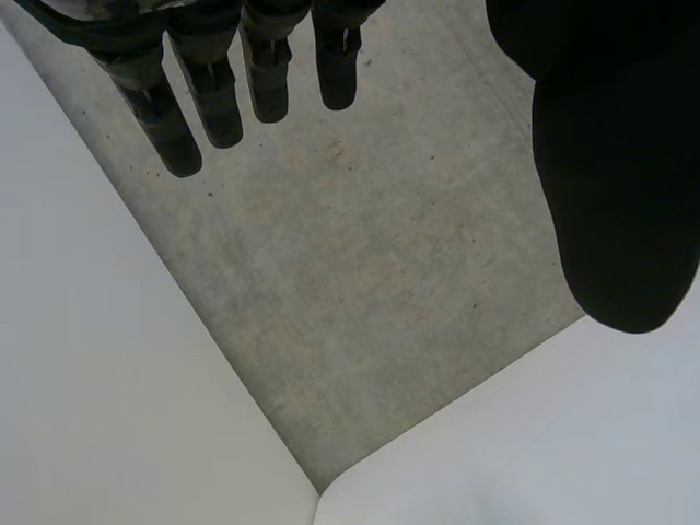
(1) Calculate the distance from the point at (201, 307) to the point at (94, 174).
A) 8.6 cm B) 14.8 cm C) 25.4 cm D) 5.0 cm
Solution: C
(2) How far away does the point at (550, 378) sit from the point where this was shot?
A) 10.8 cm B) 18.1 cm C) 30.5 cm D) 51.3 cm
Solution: D
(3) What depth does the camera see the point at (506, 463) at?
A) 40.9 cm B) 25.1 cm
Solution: A
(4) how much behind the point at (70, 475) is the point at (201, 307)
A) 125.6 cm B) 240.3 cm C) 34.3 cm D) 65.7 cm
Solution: C
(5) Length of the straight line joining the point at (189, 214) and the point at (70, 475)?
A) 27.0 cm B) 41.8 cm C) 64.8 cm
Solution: B
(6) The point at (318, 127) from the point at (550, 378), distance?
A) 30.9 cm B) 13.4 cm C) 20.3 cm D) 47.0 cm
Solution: D
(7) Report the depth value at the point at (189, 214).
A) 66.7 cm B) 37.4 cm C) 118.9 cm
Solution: A
